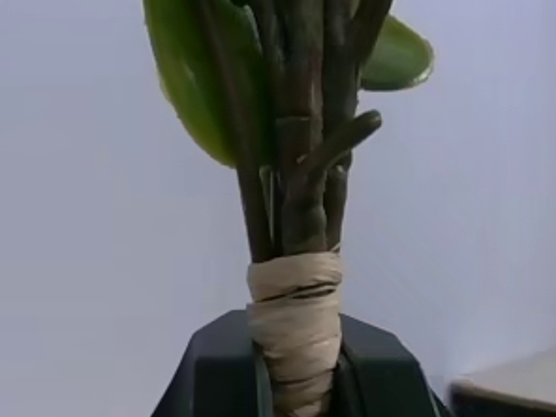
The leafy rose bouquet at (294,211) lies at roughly eight centimetres from the camera.
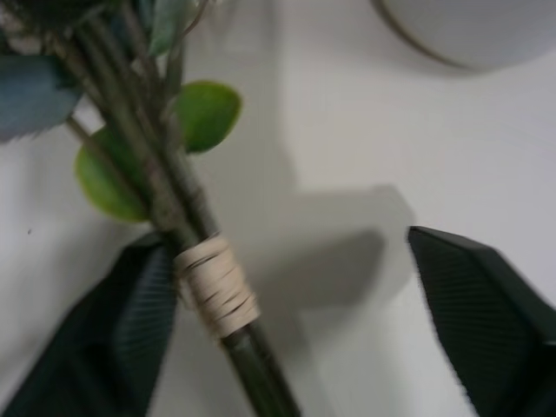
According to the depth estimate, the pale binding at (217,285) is eight centimetres from the camera.
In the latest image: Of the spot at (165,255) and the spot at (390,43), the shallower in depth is the spot at (165,255).
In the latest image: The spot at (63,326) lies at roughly six centimetres from the camera.
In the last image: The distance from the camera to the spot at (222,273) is eight centimetres.
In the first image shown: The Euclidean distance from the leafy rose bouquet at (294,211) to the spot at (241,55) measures two centimetres.
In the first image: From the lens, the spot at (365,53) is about eight centimetres away.
